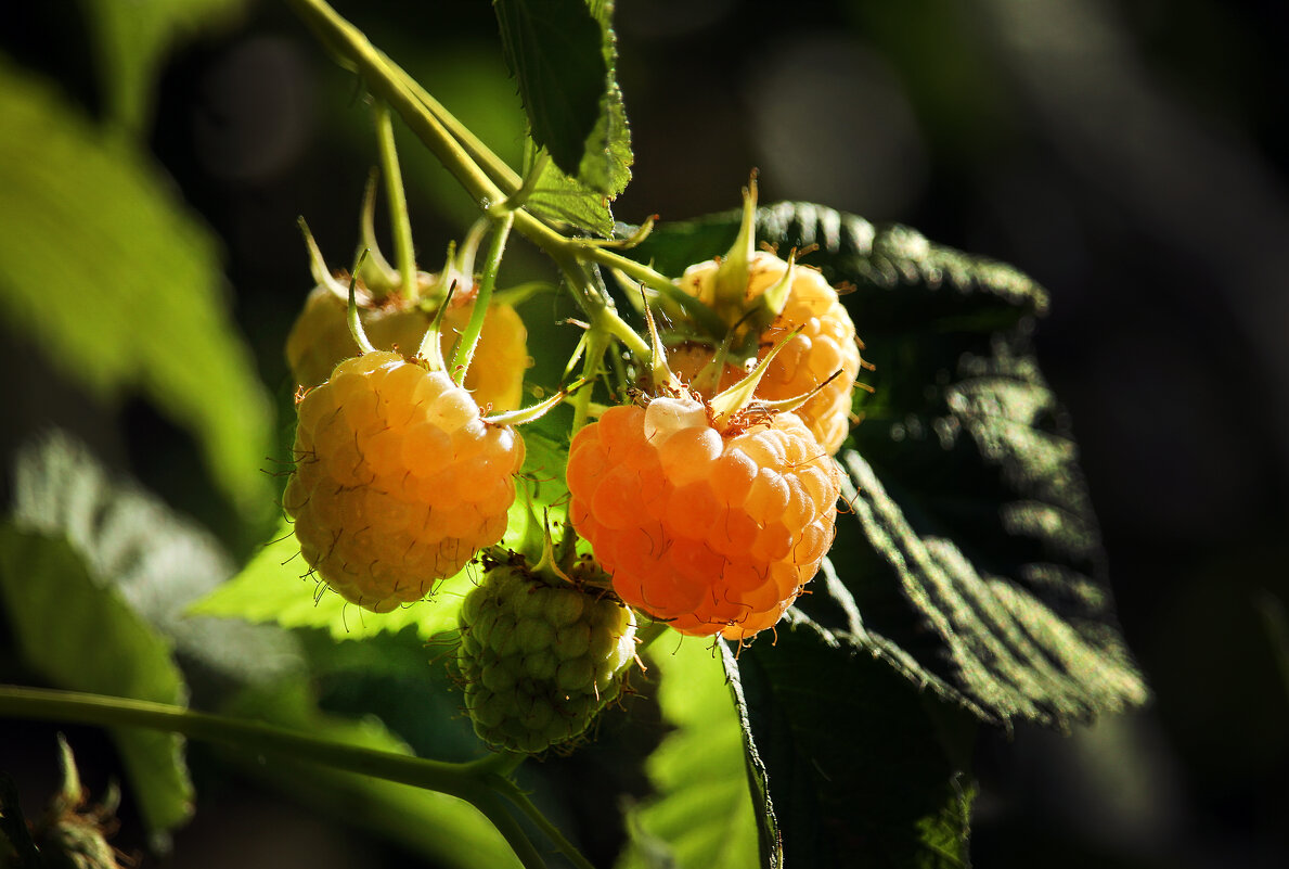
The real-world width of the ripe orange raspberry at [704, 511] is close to 1.8cm.
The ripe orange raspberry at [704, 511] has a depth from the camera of 11.2cm.
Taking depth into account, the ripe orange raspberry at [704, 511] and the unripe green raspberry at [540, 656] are 1.7cm apart.
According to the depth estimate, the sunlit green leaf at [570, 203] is 12.0cm from the camera.
